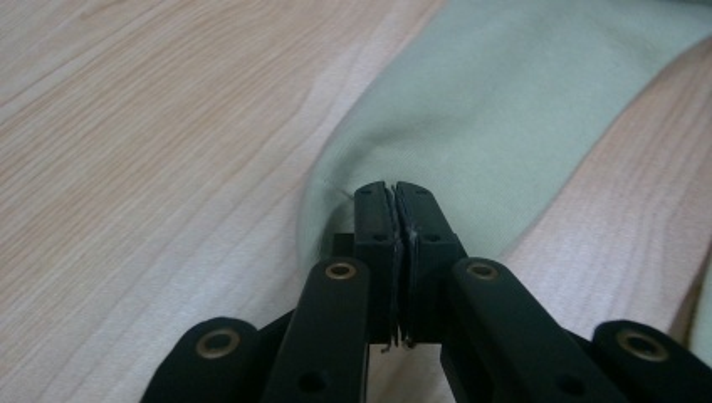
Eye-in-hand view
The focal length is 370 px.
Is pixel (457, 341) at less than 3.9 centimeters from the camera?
no
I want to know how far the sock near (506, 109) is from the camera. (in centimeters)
10.9 centimeters
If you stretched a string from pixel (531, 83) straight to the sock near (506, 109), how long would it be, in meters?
0.014 meters
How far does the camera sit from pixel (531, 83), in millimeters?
112 millimeters
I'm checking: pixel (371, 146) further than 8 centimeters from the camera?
yes
